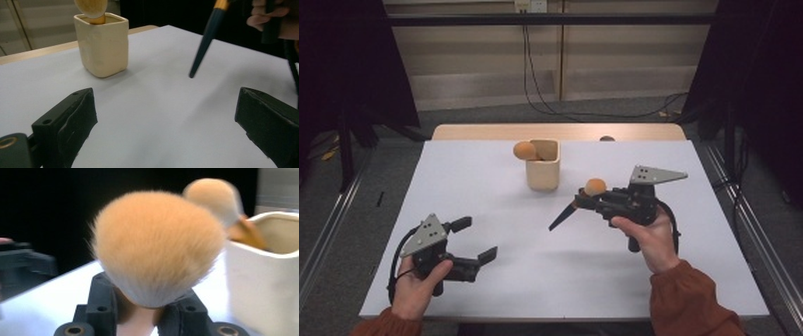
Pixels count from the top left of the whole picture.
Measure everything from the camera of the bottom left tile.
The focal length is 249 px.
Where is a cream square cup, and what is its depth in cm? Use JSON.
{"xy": [283, 277], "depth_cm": 21.1}
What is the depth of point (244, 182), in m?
1.33
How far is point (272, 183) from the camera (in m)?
1.40
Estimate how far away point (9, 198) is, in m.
0.98
